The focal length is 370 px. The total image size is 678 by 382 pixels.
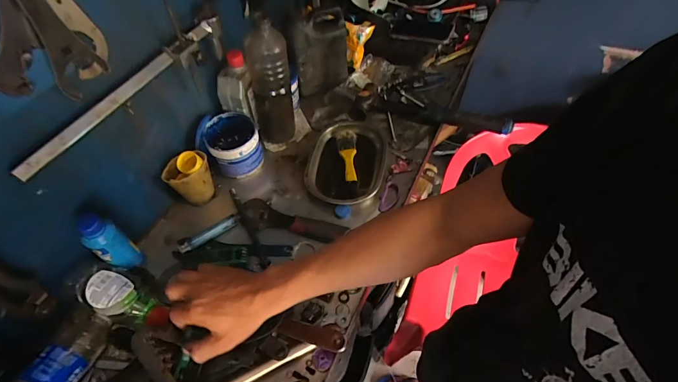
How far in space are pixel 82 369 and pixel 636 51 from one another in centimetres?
146.1

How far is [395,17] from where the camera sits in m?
1.018

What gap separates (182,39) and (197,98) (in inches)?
5.20

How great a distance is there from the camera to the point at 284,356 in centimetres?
53.3

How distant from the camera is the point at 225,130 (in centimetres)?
76.6

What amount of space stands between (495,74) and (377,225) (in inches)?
38.24

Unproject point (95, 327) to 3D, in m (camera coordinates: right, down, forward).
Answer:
(-0.378, 0.213, 0.566)

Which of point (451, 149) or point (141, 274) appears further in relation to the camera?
point (451, 149)

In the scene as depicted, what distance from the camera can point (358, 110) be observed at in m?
0.847

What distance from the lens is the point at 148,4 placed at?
1.798 ft

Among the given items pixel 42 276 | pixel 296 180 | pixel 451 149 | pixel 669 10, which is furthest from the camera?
pixel 451 149

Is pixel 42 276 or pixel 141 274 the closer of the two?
pixel 42 276

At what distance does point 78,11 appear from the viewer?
468 millimetres

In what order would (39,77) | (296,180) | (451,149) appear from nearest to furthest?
(39,77) → (296,180) → (451,149)

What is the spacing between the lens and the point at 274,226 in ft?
2.275

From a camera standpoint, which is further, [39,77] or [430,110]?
[430,110]

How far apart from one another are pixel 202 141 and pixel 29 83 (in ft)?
1.066

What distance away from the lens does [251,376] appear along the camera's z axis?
0.522 metres

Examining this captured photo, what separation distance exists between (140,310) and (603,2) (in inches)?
51.45

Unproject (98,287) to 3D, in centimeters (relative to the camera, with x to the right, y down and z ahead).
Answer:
(-36.6, 14.8, 55.6)

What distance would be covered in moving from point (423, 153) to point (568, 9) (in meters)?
0.649

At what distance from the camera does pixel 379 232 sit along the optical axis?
42.9 cm

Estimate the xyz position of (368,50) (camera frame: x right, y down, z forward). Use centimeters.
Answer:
(7.6, -36.0, 95.0)
